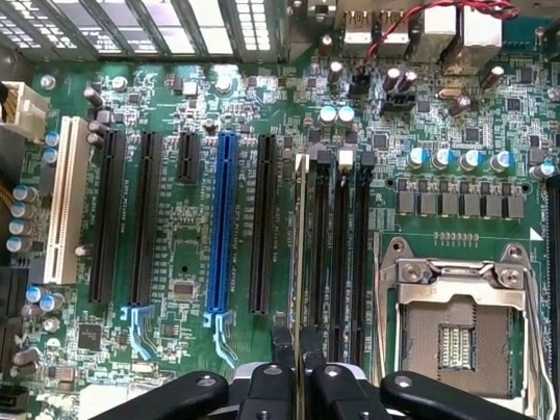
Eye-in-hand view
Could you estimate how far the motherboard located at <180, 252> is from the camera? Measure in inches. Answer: 8.2 in.
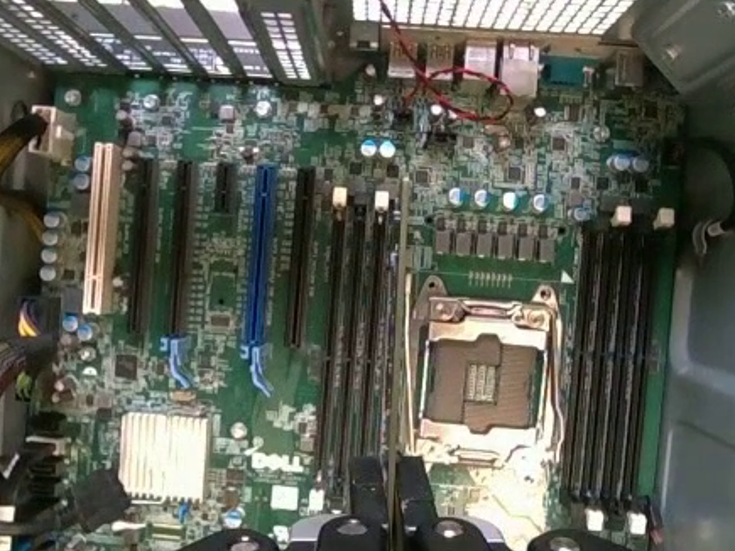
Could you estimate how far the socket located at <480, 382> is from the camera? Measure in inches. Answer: 13.2 in.
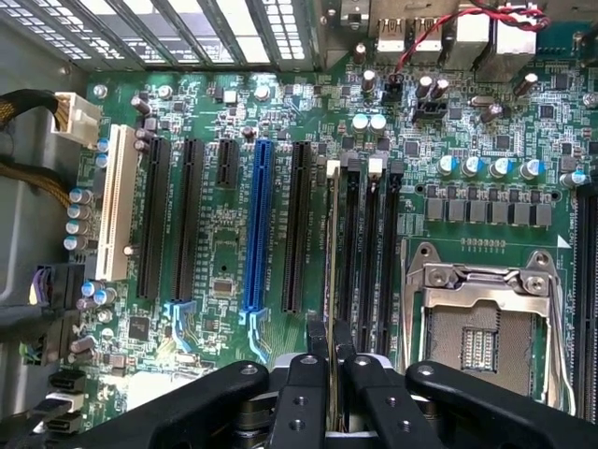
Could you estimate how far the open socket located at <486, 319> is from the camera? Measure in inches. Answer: 7.1 in.
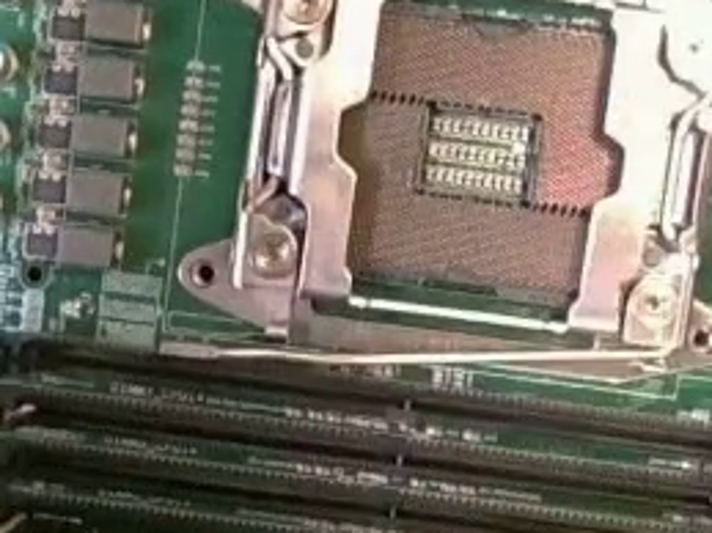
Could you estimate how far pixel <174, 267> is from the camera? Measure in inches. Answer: 7.9 in.
